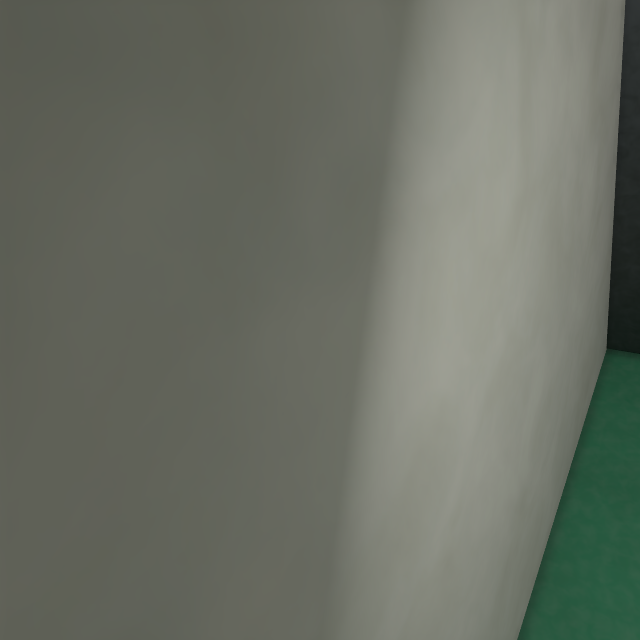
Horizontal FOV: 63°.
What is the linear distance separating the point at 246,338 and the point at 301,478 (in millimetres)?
191

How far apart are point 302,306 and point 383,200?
0.183 meters

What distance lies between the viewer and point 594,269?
74.76 inches

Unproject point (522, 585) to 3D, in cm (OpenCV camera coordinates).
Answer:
(65.7, 86.1, 170.7)

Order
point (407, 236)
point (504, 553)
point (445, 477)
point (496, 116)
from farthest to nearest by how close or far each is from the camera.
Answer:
point (504, 553) > point (445, 477) > point (496, 116) > point (407, 236)

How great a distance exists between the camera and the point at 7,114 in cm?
28.1

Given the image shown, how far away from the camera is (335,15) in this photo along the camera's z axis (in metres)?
0.491

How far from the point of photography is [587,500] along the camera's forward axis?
6.719ft

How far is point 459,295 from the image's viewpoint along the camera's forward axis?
85.8cm

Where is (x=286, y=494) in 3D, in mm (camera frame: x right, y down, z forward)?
(-35, 181, 546)

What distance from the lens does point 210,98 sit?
388 mm

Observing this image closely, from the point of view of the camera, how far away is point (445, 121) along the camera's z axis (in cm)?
71.6

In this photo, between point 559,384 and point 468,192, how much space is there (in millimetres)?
1100

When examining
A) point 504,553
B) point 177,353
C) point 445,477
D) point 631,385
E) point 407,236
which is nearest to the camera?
point 177,353

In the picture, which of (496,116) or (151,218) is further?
(496,116)

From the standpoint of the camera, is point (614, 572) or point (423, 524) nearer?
point (423, 524)

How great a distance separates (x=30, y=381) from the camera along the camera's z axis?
31.3 centimetres

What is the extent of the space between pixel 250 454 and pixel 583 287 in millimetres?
1616

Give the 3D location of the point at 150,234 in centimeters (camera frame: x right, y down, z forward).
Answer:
(-11.7, -5.9, 36.5)

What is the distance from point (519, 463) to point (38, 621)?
1290 mm

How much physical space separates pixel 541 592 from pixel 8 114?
2.134 metres

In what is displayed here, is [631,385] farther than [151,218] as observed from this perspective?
Yes

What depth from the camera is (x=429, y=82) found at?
0.661 metres
